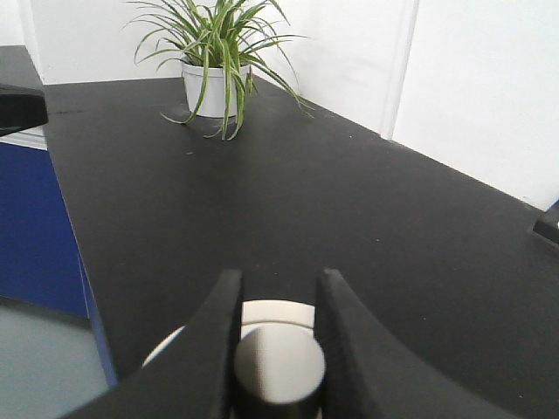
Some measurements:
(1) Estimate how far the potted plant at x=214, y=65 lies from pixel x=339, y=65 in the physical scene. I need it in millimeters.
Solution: About 352 millimeters
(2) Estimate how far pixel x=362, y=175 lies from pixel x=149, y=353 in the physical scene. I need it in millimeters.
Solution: About 555 millimeters
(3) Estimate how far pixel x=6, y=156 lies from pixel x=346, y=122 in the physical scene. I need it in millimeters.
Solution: About 910 millimeters
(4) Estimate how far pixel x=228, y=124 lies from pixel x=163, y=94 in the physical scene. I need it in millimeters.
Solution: About 312 millimeters
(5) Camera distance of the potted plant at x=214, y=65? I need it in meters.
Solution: About 1.048 meters
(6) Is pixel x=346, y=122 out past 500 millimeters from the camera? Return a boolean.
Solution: True
